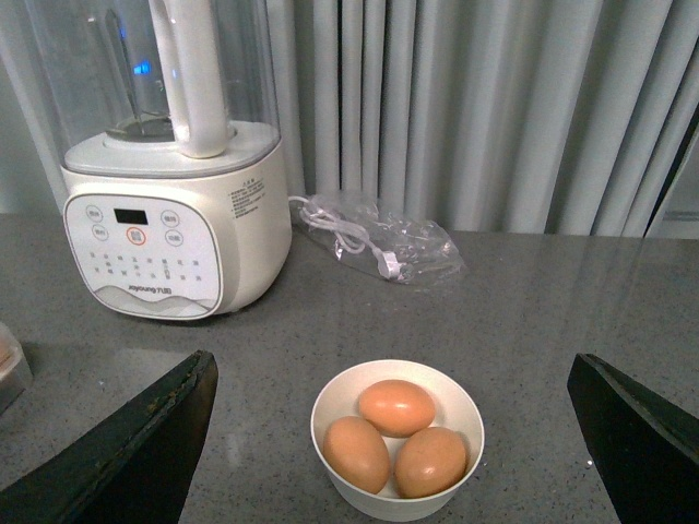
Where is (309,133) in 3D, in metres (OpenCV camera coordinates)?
(-0.059, -0.195, 0.629)

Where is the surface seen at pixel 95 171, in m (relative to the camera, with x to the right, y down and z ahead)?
(-0.224, -0.085, 0.380)

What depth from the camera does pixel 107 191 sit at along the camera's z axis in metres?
0.374

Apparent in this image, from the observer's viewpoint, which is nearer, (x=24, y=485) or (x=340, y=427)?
(x=24, y=485)

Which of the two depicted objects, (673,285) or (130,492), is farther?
(673,285)

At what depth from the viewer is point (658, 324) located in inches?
18.57

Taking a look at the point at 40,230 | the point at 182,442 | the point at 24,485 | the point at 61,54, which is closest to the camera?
the point at 24,485

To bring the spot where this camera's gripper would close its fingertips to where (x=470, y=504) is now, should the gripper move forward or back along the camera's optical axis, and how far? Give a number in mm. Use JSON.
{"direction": "forward", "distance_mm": 198}

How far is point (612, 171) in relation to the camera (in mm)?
623

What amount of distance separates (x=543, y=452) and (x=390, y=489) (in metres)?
0.127

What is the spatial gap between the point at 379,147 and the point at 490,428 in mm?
413

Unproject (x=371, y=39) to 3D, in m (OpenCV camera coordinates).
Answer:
(0.026, -0.281, 0.531)

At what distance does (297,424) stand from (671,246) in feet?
1.969

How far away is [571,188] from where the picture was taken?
65.5cm

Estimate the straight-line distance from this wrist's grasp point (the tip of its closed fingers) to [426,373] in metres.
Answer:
0.256

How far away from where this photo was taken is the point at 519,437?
34.5 centimetres

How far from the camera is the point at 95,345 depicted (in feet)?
1.433

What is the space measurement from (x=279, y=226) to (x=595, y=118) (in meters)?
0.458

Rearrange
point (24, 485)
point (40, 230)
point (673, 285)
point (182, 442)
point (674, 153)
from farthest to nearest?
point (40, 230)
point (674, 153)
point (673, 285)
point (182, 442)
point (24, 485)

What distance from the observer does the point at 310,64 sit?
0.570 metres

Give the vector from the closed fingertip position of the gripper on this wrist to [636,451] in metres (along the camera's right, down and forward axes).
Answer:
(0.045, 0.011, -0.021)

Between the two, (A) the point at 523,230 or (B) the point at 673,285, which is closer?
(B) the point at 673,285

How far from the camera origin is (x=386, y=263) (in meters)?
0.535

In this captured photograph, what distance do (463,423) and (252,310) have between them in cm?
26.6

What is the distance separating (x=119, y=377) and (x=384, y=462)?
263 mm

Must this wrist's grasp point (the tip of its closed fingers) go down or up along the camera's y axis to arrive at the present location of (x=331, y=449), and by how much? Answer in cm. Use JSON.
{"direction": "down", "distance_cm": 10.0}

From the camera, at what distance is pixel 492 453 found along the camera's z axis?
333mm
